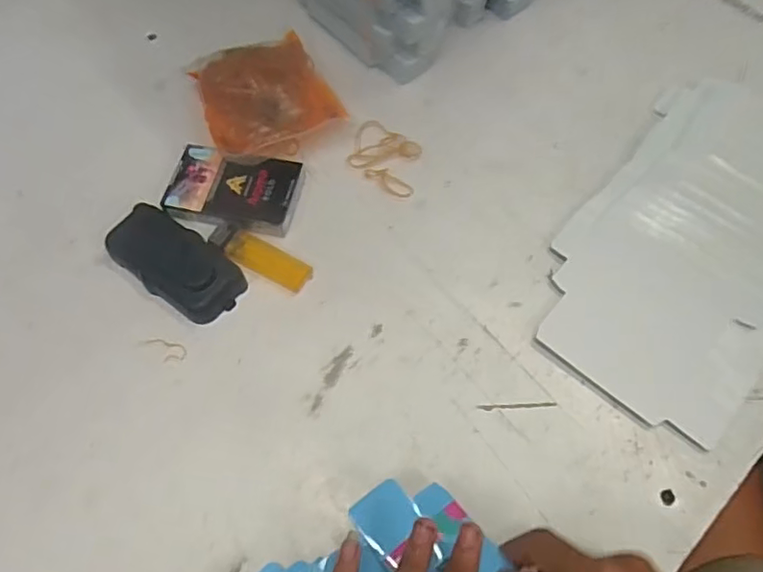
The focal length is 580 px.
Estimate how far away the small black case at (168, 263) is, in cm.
43.2
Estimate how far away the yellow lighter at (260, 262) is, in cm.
44.0
